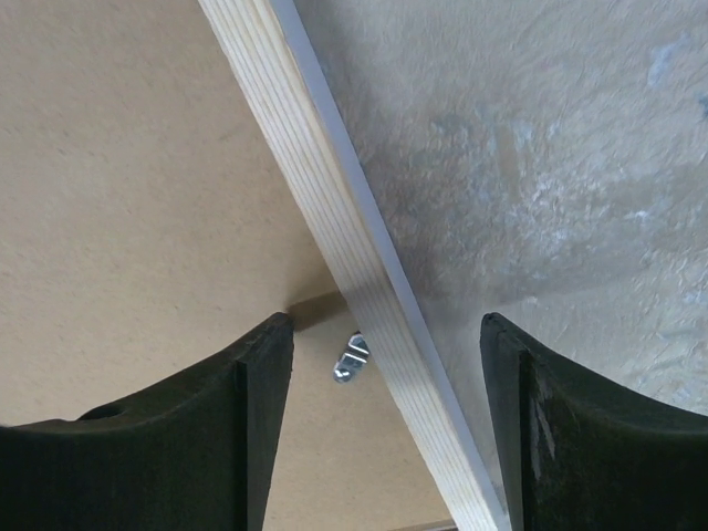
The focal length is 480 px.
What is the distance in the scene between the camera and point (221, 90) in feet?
0.42

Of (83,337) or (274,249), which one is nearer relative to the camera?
(274,249)

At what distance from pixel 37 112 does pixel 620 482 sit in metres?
0.16

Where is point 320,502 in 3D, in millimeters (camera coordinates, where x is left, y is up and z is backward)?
(14, -102, -206)

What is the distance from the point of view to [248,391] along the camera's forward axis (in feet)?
0.34

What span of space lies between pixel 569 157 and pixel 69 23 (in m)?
0.14

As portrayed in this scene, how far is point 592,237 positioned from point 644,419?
88mm

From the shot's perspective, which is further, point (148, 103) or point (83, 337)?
point (83, 337)

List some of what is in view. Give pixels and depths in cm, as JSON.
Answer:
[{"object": "metal clip", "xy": [353, 356], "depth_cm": 16.2}]

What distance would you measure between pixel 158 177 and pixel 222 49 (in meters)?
0.05

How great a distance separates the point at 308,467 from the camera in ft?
0.64

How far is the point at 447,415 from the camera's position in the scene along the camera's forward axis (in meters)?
0.15

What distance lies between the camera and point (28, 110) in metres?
0.14

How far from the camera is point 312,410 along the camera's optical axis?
18.1cm

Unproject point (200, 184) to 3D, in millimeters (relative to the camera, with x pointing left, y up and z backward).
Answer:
(44, 23, -143)

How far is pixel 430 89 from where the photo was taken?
0.419 ft

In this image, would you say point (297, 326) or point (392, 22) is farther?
point (297, 326)

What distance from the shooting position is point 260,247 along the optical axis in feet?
0.50
